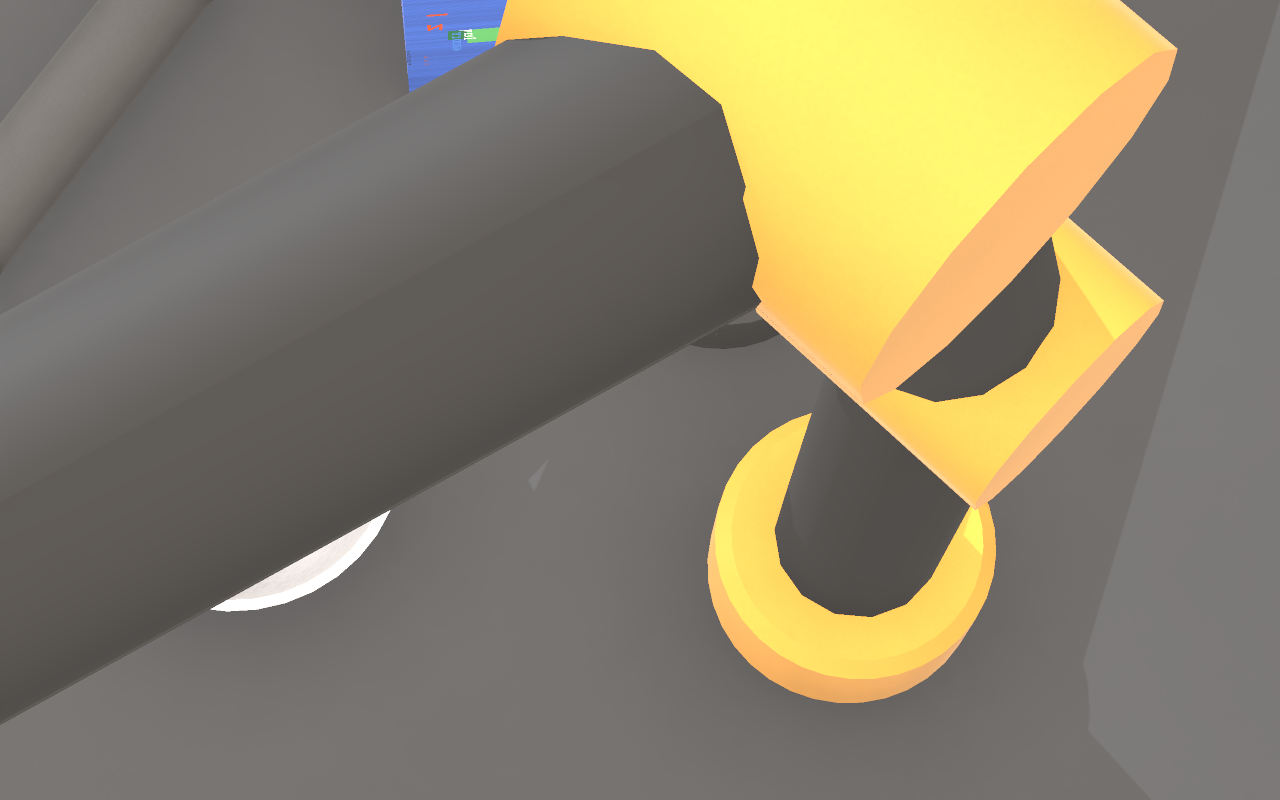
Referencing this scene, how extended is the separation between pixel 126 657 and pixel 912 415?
274 mm

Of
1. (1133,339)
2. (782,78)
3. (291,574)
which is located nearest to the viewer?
(782,78)

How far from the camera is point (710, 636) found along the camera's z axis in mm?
734

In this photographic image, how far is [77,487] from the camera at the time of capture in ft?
1.010

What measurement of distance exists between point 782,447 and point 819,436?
0.101 m

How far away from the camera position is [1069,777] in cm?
72.6

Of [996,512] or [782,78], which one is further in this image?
[996,512]

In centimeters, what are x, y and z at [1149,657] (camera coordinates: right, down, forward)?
(13.7, 6.9, 73.8)

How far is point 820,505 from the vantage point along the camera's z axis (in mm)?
642

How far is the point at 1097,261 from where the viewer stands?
0.536 m

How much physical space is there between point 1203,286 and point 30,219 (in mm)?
328

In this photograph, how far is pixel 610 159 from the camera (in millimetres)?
311

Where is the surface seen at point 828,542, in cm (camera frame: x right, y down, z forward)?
(4.5, 3.4, 65.5)

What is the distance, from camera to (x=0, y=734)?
717mm

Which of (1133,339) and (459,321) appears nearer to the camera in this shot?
(459,321)

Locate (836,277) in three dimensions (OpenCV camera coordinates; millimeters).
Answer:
(22, -14, 311)

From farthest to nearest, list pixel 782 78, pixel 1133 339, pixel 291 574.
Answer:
pixel 291 574 → pixel 1133 339 → pixel 782 78

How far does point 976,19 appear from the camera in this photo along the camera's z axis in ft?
1.004

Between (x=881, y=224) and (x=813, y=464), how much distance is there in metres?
0.326

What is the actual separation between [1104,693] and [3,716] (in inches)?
18.12

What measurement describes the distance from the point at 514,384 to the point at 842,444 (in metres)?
0.289

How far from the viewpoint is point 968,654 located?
73.6 cm

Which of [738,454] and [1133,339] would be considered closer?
[1133,339]
